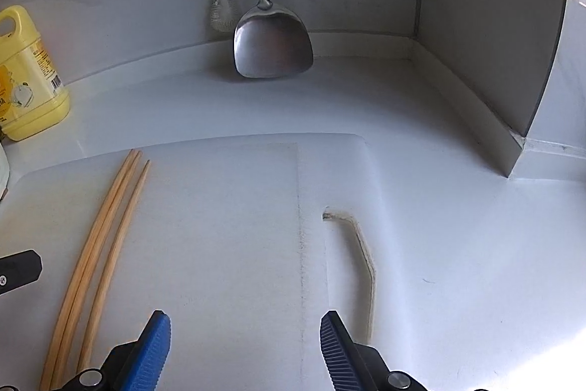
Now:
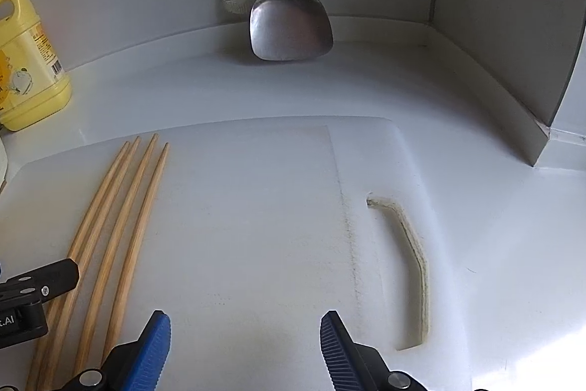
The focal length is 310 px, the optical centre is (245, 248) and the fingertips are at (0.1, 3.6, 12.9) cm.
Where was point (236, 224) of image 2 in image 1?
[204, 235]
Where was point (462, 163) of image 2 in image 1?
[430, 177]
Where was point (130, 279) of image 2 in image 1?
[108, 282]
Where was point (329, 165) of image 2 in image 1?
[291, 181]
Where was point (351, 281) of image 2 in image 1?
[299, 289]
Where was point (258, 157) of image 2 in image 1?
[229, 173]
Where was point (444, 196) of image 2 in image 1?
[407, 209]
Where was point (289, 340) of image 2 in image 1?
[254, 343]
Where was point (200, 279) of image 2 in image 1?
[170, 284]
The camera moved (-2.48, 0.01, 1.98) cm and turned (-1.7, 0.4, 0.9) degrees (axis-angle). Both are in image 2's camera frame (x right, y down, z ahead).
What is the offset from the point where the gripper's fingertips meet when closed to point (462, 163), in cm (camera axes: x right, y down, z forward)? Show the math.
In image 1: (430, 177)
Lens distortion: too large to triangulate
Depth by eye ≈ 19.9 cm
Right of the camera ≈ 17.6 cm
Down from the camera ≈ -6.9 cm
Offset = (right, down, depth) − fingertips = (17.6, -6.9, 19.9) − (0.1, 3.6, 12.9) = (17.5, -10.5, 7.0) cm
Between the fingers? no
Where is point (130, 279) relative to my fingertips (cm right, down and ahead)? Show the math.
In image 1: (108, 282)
Lens distortion: too large to triangulate
Depth by eye ≈ 17.3 cm
Right of the camera ≈ -6.8 cm
Down from the camera ≈ 1.9 cm
Offset = (right, down, depth) − fingertips = (-6.8, 1.9, 17.3) − (0.1, 3.6, 12.9) = (-6.9, -1.7, 4.4) cm
Between the fingers? no
